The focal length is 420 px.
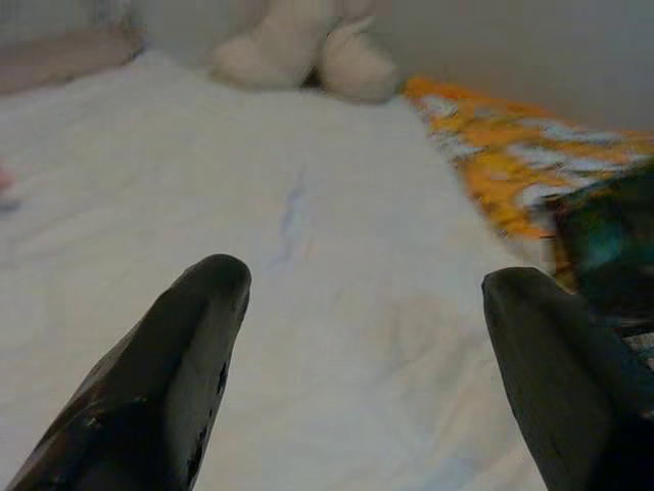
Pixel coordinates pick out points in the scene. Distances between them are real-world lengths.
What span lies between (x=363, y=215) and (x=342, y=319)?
0.201 meters

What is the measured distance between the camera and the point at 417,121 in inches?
37.52

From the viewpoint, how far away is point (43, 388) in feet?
0.852

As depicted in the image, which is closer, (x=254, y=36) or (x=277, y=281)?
(x=277, y=281)

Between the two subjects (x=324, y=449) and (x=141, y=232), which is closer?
(x=324, y=449)

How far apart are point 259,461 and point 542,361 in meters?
0.215

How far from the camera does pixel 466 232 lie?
534 millimetres

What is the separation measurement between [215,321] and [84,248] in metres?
0.362

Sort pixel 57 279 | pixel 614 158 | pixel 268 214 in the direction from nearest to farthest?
pixel 57 279
pixel 268 214
pixel 614 158

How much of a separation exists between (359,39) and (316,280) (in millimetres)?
808

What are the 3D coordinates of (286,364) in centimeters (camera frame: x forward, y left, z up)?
(30.9, 3.3, -8.6)

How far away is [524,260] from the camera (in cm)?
49.3

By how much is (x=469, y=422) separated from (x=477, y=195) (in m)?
0.415

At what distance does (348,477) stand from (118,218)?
33.9cm

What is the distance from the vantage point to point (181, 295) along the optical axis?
0.260 feet

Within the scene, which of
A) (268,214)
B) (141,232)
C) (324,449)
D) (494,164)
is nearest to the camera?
(324,449)

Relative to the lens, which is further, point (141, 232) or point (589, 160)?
point (589, 160)

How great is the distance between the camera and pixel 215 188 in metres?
0.527

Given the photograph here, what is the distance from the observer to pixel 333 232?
48.3 centimetres

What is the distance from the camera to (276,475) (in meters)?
0.242

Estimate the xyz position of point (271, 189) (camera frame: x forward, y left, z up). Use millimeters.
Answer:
(551, 78, 76)

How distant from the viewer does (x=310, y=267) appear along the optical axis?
418 mm

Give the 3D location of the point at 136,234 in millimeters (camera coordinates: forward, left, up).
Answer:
(413, 192, 13)
